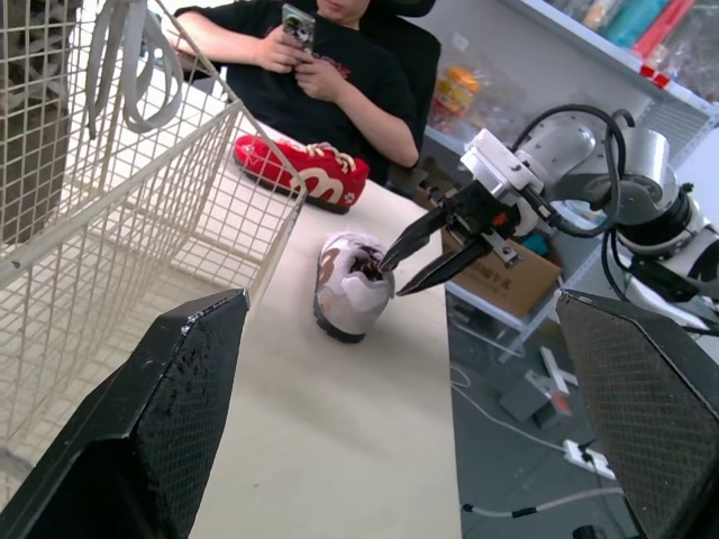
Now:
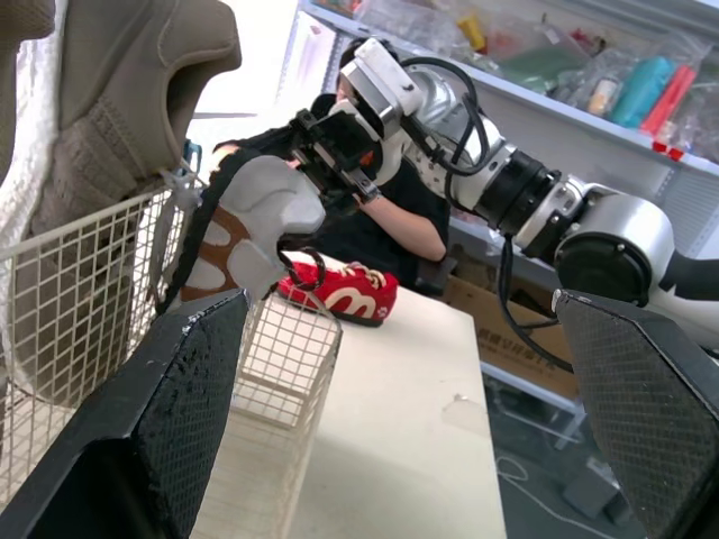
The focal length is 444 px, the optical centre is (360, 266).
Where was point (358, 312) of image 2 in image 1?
[324, 196]
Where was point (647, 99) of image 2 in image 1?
[646, 16]
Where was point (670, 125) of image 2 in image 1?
[662, 49]
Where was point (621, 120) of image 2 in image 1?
[615, 37]
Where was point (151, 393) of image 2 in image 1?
on the gripper
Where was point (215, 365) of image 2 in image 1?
on the gripper
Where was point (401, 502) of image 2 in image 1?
[354, 372]
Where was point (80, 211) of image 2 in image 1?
out of view
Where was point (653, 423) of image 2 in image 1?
on the gripper
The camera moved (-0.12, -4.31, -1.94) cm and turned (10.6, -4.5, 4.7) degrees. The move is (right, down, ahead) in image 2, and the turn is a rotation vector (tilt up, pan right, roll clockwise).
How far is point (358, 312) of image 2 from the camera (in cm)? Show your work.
In image 1: (324, 196)
Lens distortion: small
Without the rotation = (324, 196) rotated by (-10.6, 4.5, -4.7) degrees = (357, 280)
Shift in y = 280 - 312 = -32 px
Pixels from centre = 280 - 266 = 14 px
Depth = (focal length * move down - pixels from centre * move ahead) / shift = (444 * (-4.31) - 14 * (-1.94)) / (-32) = (-1913.64 - (-27.16)) / (-32) = -1886.48 / (-32) = 59.0 cm
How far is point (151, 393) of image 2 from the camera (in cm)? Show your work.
In image 1: it moves with the camera, so can't triangulate
Depth ≈ 5.9 cm
